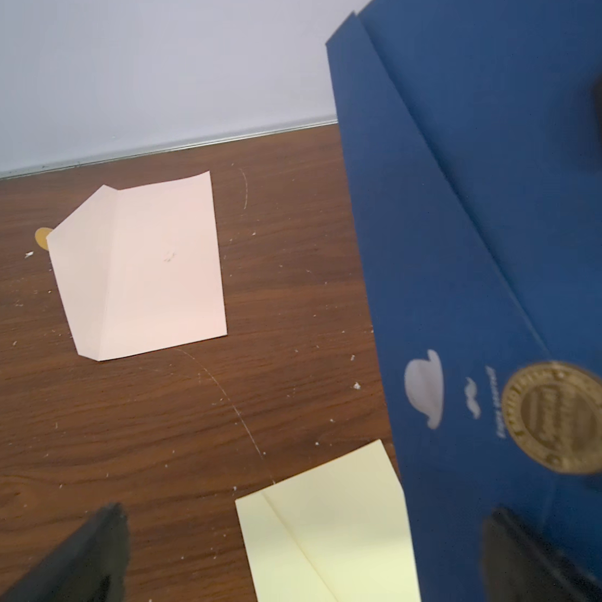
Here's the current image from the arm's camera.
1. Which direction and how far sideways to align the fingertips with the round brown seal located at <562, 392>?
5.4 cm to the right.
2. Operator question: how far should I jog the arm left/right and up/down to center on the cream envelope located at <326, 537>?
1.7 cm to the right, 14.5 cm down.
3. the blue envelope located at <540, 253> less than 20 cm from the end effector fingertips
Yes.
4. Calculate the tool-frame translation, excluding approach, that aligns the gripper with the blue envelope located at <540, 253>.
5.0 cm to the right, 6.3 cm up.
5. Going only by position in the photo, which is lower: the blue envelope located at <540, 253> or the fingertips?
The fingertips.
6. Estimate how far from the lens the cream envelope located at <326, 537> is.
23.7 cm.
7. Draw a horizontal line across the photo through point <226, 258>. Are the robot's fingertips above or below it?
Below.
